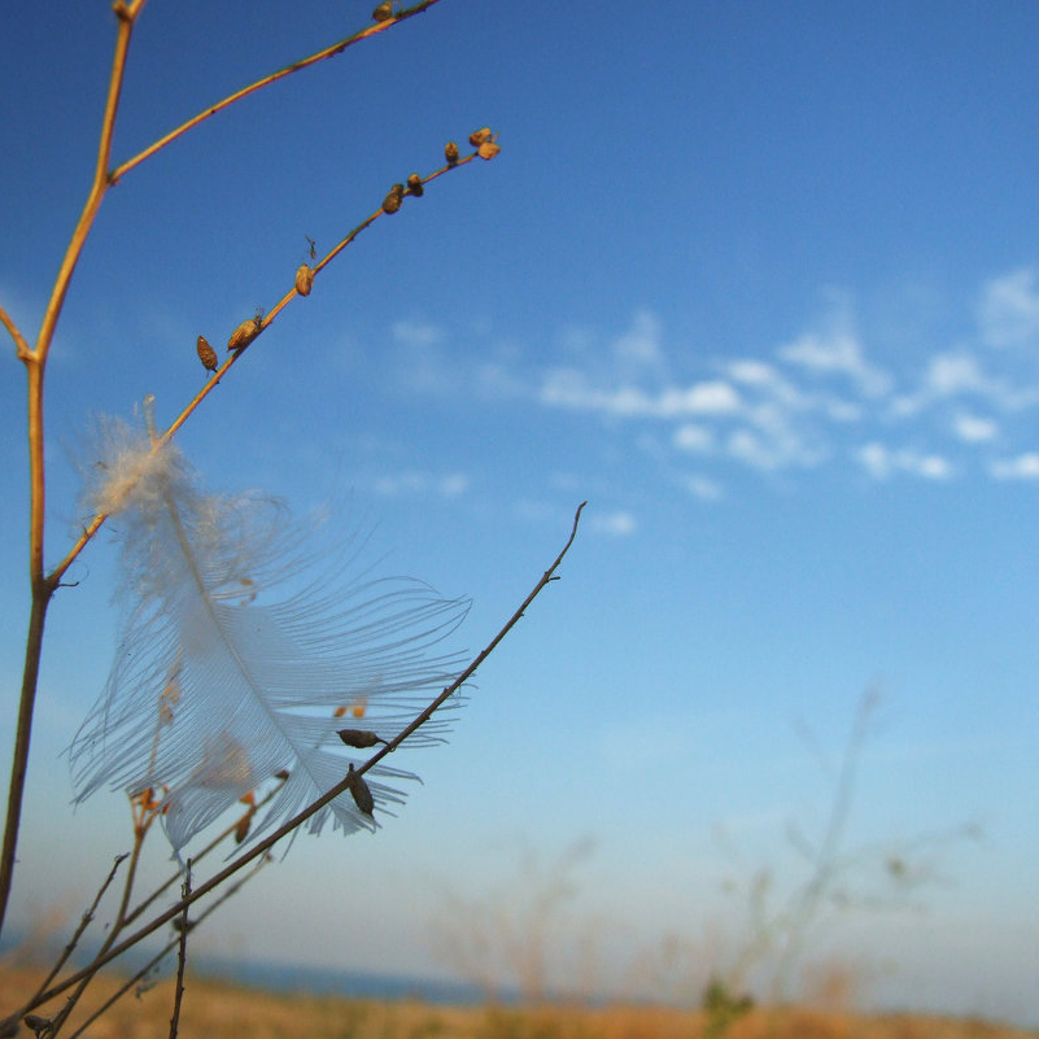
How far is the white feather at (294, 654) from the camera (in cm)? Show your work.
Opposite edges: (104, 437), (464, 663)
True span ~ 7.1 cm
Apparent span = sqrt((464 - 104)**2 + (663 - 437)**2) = 425 px
Focal length ~ 1180 px
Depth = focal length * true span / apparent span = 1180 * 7.1 / 425 = 19.7 cm
